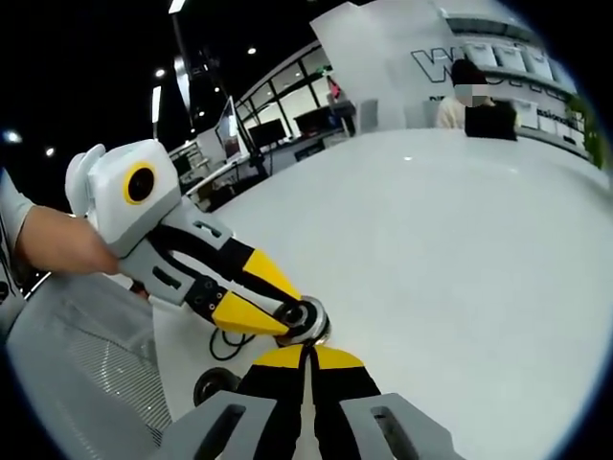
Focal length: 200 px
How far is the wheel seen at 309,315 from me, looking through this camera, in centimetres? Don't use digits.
Thirteen centimetres.

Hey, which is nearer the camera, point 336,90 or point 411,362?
Point 411,362.

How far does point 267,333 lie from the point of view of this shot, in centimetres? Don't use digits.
Twelve centimetres.

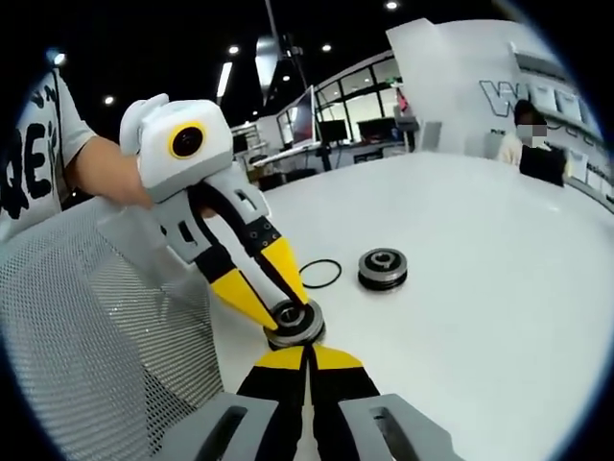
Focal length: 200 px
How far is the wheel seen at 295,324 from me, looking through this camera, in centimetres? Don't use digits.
Twelve centimetres.

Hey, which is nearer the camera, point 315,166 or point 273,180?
Point 315,166.

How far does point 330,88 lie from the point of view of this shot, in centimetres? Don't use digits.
Three hundred fifteen centimetres.

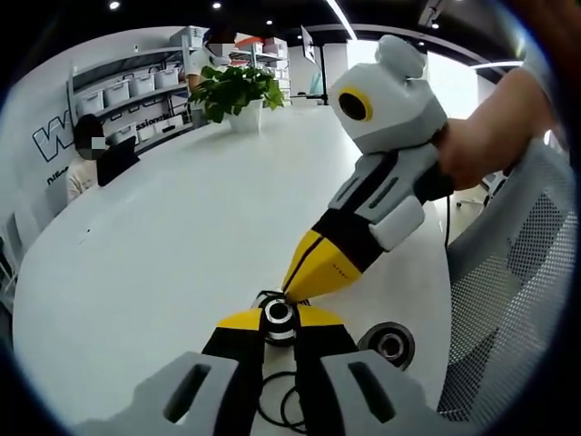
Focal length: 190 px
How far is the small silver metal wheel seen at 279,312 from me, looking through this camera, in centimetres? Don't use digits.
Twelve centimetres.

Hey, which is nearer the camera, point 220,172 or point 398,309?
Point 398,309.

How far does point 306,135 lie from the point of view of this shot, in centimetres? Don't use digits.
Fifty-six centimetres.

